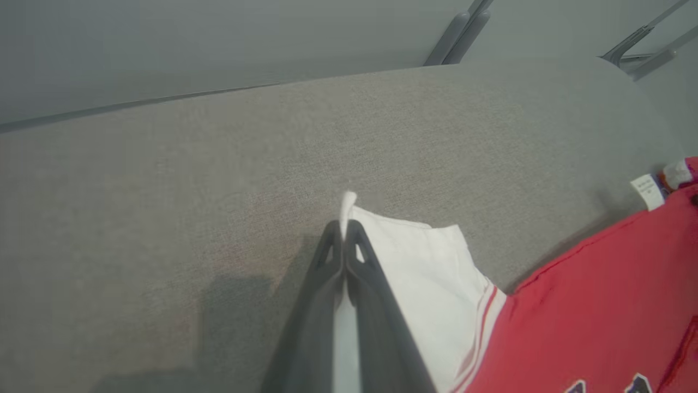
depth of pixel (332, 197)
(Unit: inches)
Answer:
8.0
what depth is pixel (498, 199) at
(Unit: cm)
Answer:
25.4
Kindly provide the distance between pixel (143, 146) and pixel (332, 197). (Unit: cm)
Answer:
13.6
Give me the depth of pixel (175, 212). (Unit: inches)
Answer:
6.6
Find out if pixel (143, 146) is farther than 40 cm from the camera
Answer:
No
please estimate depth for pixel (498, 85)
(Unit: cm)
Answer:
30.5
